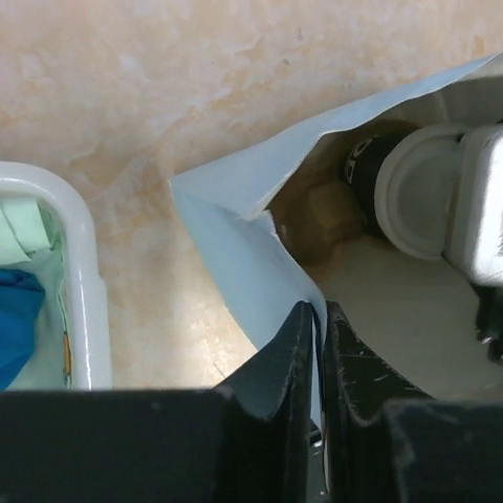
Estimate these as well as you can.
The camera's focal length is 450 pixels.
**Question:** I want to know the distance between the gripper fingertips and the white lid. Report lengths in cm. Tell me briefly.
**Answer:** Looks like 14.2cm.

